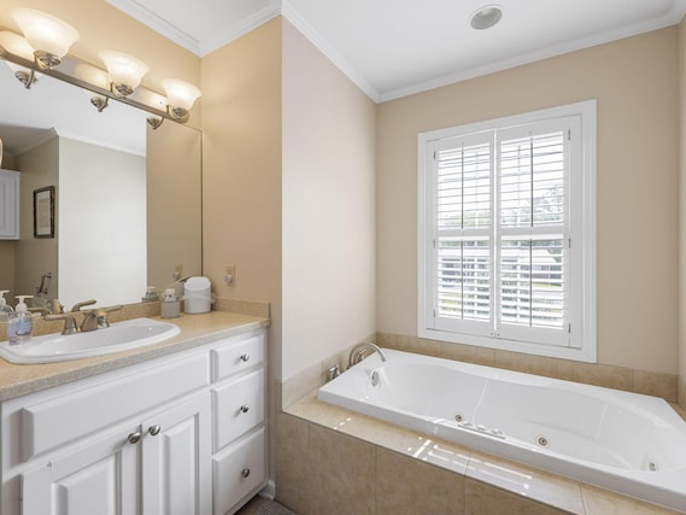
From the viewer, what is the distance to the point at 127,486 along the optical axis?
1160 mm

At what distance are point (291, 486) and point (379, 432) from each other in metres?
0.58

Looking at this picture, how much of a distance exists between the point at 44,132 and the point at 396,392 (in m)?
2.34

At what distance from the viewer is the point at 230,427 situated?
1.54m

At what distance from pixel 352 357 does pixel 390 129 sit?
1782 millimetres

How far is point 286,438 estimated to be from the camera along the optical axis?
1670mm

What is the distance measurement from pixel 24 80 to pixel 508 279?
269 centimetres

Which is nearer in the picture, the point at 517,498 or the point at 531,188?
the point at 517,498

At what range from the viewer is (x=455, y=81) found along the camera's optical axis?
2.28m

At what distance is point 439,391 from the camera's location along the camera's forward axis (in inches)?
84.3

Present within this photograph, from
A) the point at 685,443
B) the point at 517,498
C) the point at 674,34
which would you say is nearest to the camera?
the point at 517,498

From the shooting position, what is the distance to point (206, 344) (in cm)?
145

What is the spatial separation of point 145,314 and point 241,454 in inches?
35.5

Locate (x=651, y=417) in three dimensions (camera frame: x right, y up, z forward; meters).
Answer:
(1.52, -0.79, 1.55)

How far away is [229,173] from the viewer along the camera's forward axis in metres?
1.90

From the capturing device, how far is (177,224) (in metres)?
1.93

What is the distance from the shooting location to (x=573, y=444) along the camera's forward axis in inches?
69.4

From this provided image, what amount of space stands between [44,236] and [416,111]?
2.37 meters

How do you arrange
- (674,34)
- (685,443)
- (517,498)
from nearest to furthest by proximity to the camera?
(517,498) < (685,443) < (674,34)

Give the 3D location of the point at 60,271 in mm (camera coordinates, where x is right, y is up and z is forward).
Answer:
(-1287, -67, 1491)

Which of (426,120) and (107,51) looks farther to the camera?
(426,120)

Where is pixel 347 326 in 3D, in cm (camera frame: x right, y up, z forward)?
(4, -48, 226)

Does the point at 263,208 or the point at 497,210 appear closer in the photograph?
the point at 263,208
